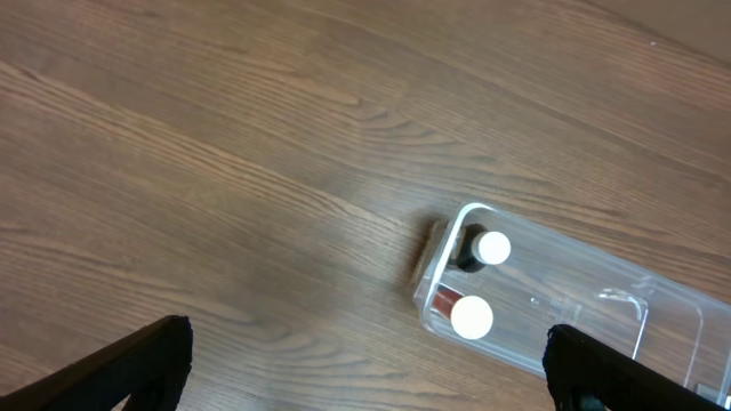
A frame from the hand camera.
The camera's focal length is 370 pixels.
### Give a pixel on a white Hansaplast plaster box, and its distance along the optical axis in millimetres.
I can't tell, because I don't see any white Hansaplast plaster box.

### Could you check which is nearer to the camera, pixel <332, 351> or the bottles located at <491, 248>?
the bottles located at <491, 248>

